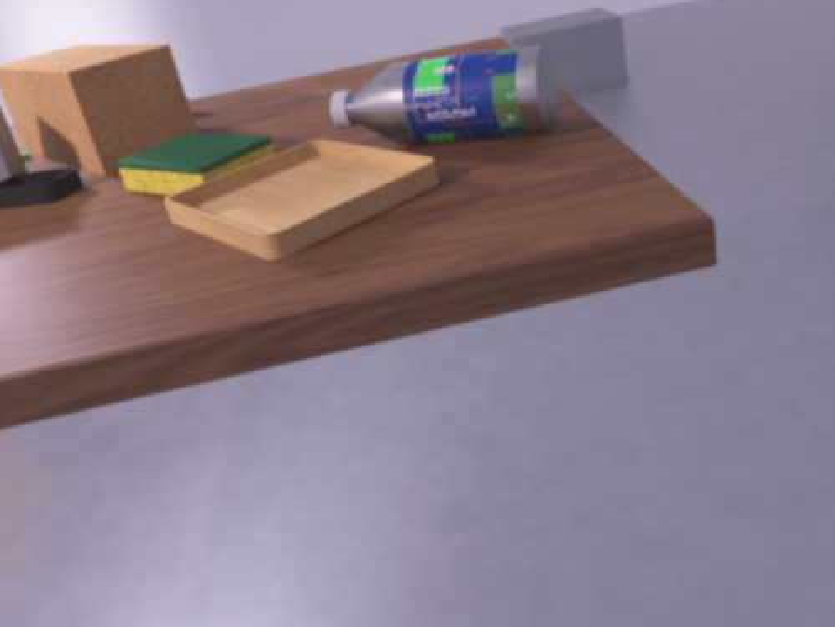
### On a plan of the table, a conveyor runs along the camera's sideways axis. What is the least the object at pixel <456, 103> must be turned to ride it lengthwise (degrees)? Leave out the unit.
20

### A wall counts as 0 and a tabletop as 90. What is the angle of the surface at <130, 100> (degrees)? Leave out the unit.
0

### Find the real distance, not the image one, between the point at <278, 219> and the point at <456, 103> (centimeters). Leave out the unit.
15.7

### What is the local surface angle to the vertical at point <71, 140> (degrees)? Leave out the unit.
0

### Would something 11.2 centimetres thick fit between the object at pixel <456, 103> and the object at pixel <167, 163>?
Nope

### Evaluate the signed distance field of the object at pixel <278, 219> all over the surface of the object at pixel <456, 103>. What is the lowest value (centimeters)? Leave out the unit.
1.5

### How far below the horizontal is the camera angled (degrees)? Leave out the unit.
27

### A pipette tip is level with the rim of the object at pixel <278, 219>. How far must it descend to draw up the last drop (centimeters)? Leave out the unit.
1.3

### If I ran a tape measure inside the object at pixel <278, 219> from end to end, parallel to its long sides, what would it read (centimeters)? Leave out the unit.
14.9

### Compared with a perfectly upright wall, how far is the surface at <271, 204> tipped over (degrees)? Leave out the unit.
90

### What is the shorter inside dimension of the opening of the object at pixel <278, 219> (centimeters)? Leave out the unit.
13.1

